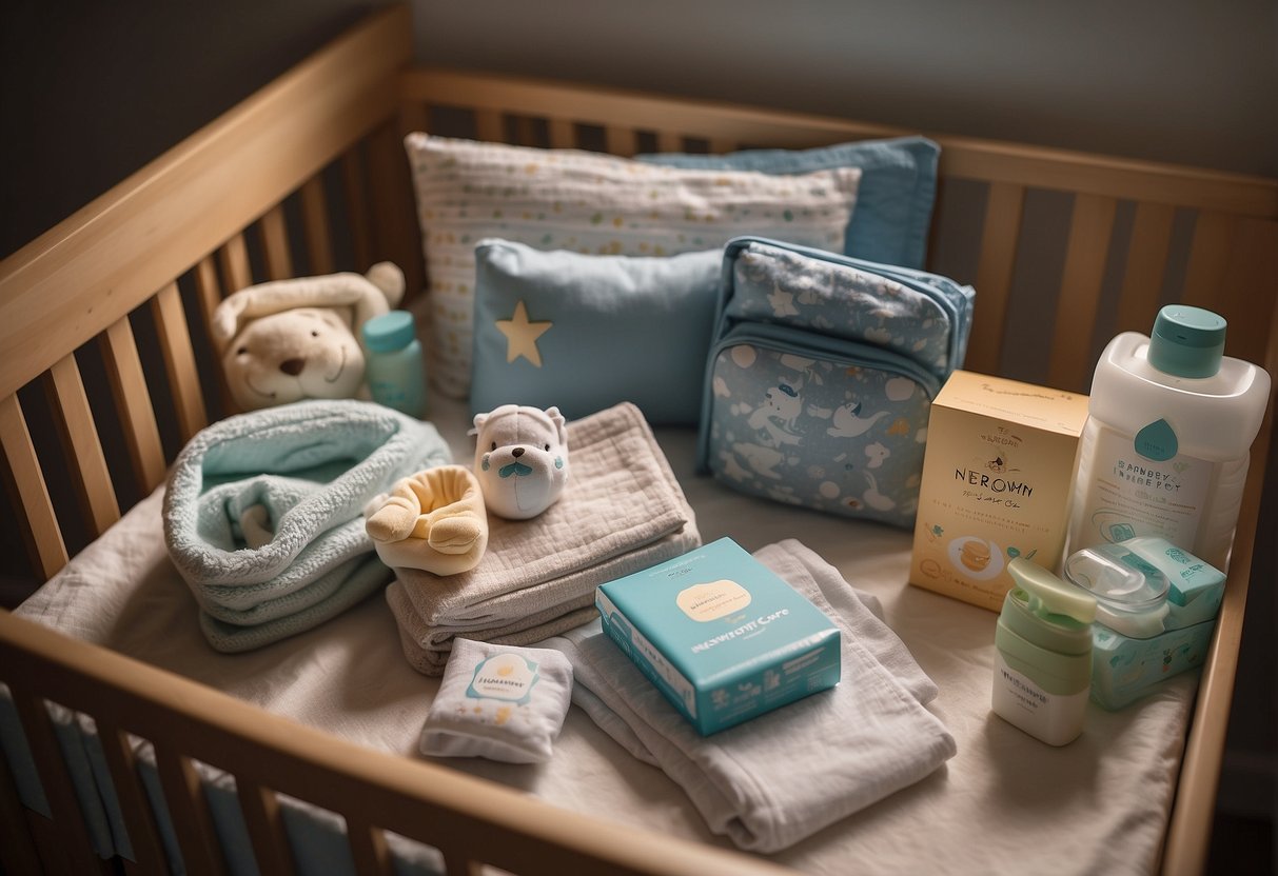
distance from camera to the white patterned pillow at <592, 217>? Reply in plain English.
The camera sees the white patterned pillow at <592, 217> at a depth of 158.7 centimeters.
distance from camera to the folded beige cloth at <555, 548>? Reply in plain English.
The camera sees the folded beige cloth at <555, 548> at a depth of 136.6 centimeters.
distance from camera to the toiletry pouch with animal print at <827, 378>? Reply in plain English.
The camera sees the toiletry pouch with animal print at <827, 378> at a depth of 143.1 centimeters.
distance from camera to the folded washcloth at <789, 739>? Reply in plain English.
The camera sees the folded washcloth at <789, 739> at a depth of 123.5 centimeters.
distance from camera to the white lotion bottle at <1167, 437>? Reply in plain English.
The camera sees the white lotion bottle at <1167, 437> at a depth of 128.9 centimeters.
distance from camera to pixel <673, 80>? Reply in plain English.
The camera sees pixel <673, 80> at a depth of 171.7 centimeters.
